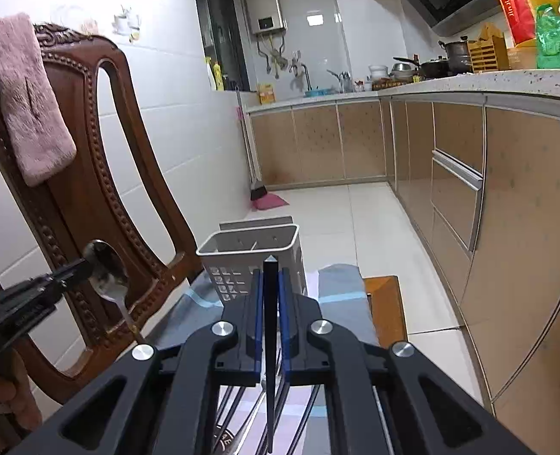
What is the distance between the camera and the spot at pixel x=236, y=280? 37.3 cm.
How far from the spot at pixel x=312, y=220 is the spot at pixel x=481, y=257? 122.4 cm.
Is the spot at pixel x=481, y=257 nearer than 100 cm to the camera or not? Yes.
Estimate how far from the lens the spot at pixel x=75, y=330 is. 58.4 cm.
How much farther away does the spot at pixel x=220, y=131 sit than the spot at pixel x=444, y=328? 87.7 cm.
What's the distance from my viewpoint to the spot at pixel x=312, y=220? 176.5 cm.
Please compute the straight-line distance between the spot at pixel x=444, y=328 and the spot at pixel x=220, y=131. 165.3 cm.
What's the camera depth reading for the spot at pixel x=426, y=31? 146.5 cm.
